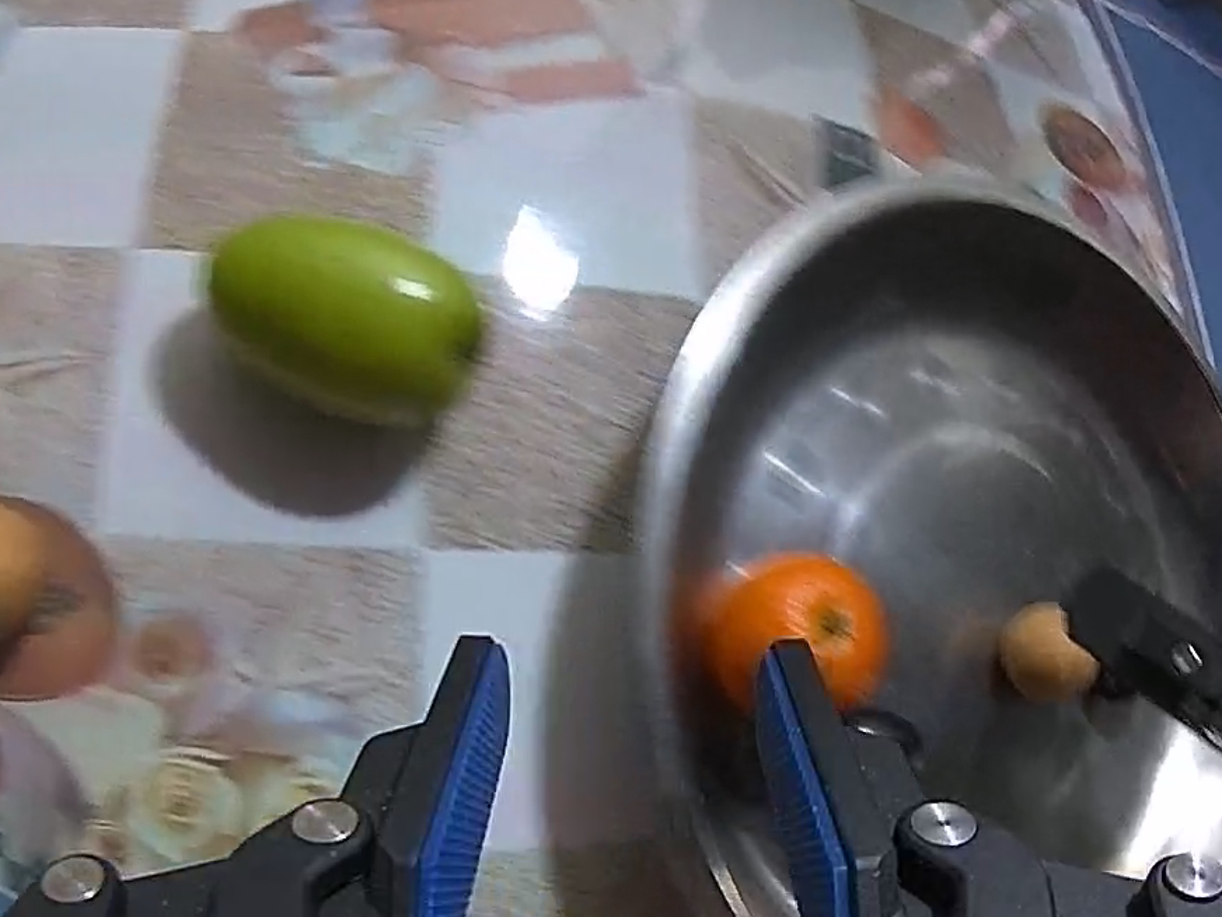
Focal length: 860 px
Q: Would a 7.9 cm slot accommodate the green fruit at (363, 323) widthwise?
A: Yes
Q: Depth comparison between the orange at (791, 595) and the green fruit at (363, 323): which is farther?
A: Between the orange at (791, 595) and the green fruit at (363, 323), the one lying at greater depth is the orange.
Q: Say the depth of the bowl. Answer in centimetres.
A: The bowl has a depth from the camera of 23.0 cm.
